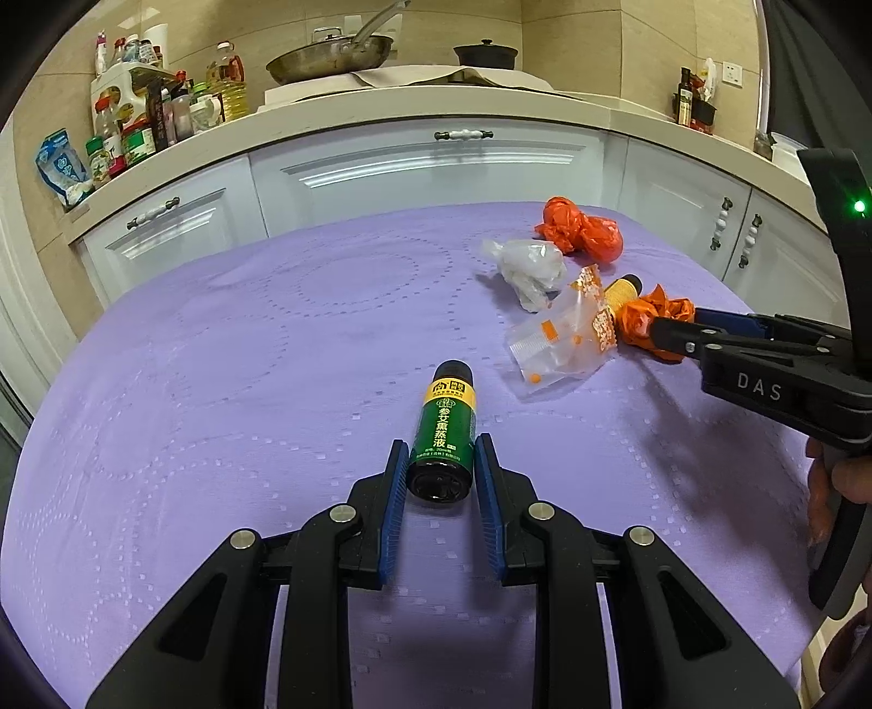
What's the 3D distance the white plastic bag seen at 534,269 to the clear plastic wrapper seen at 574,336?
Roughly 6.7 centimetres.
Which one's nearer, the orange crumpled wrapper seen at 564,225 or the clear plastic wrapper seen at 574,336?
The nearer one is the clear plastic wrapper.
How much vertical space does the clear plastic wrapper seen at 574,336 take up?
It's 4.4 centimetres tall.
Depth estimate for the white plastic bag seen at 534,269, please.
The camera is 20.2 centimetres from the white plastic bag seen at 534,269.
